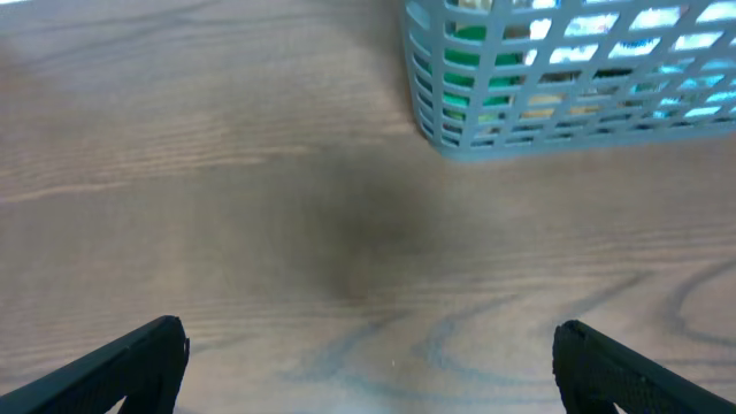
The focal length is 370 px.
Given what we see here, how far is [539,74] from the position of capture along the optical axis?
250 millimetres

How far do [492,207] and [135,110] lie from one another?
1.425ft

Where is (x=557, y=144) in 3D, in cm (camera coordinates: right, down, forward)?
(18.5, -6.3, 36.7)

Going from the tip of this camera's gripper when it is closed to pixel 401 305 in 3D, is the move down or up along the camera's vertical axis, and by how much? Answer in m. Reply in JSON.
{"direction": "down", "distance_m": 0.055}

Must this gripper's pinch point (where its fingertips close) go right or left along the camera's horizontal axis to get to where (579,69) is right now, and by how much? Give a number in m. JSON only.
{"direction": "right", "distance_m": 0.141}

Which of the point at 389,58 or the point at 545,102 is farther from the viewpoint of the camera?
the point at 389,58

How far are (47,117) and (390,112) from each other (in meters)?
0.428

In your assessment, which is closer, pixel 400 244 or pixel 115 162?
pixel 400 244

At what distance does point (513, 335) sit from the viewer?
0.321 metres

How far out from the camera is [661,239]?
342mm

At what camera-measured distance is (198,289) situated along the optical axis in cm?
35.9

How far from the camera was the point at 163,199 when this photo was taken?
40.1 cm

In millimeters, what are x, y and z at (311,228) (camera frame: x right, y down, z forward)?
(-59, 20, 374)

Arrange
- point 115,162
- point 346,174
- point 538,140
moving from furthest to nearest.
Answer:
point 115,162 → point 346,174 → point 538,140

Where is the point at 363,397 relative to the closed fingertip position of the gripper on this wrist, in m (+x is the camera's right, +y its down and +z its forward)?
(-0.004, 0.125, 0.217)

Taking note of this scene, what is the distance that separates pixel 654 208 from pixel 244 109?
44.5 centimetres

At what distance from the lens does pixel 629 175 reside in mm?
369

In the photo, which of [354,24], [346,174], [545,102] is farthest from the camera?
[354,24]

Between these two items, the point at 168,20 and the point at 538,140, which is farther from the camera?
the point at 168,20

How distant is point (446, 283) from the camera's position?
34.3cm

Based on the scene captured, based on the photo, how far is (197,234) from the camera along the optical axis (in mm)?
382

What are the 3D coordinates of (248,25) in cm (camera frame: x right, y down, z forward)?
(-16.2, -24.3, 49.5)

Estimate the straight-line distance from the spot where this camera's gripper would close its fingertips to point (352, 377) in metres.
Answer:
0.250

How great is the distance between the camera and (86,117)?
456mm

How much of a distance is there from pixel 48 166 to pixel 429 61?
0.456 metres

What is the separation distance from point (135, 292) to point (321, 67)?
0.321 m

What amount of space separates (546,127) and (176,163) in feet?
1.262
